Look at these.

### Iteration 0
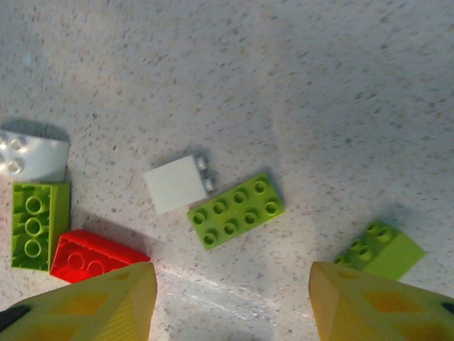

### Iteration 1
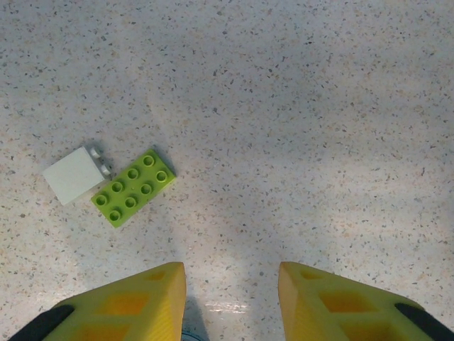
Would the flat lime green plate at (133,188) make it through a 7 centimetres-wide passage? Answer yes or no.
yes
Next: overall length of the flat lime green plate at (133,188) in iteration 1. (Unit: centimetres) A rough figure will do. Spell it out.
six centimetres
